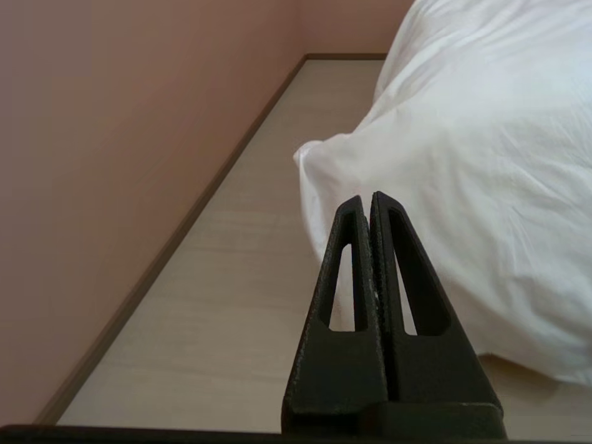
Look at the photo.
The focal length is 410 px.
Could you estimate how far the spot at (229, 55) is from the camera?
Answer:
1.57 meters
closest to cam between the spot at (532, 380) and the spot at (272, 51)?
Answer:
The spot at (532, 380)
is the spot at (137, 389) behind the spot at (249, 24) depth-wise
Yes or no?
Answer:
No
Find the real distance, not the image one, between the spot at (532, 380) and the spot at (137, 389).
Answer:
0.82 meters
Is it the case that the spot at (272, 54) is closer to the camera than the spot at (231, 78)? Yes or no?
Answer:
No
